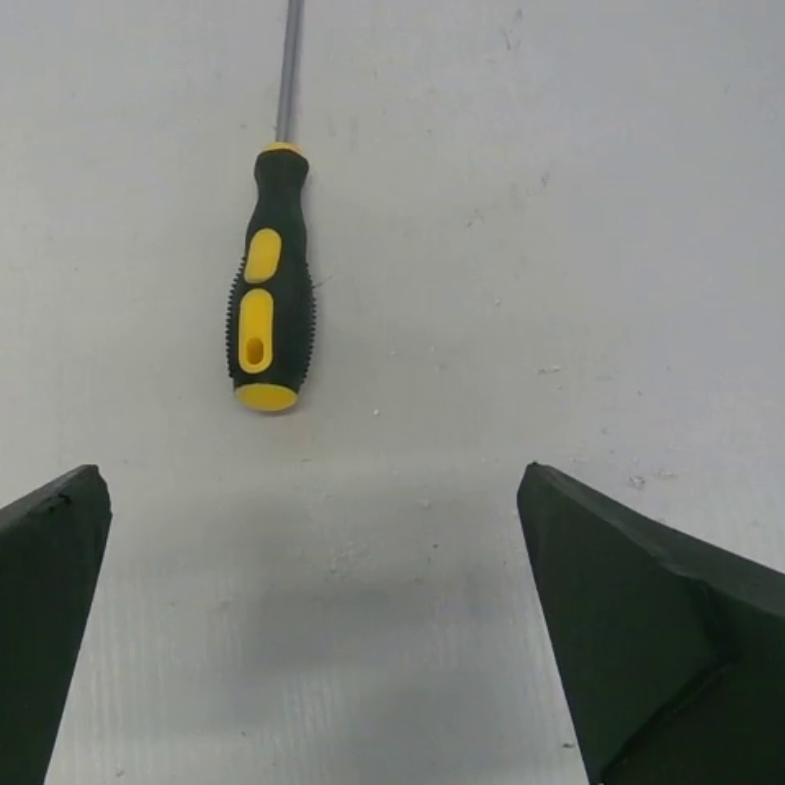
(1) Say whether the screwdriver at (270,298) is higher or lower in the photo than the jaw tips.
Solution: The screwdriver at (270,298) is higher in the photo.
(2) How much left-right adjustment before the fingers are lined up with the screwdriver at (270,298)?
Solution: Roughly 1.6 cm to the left.
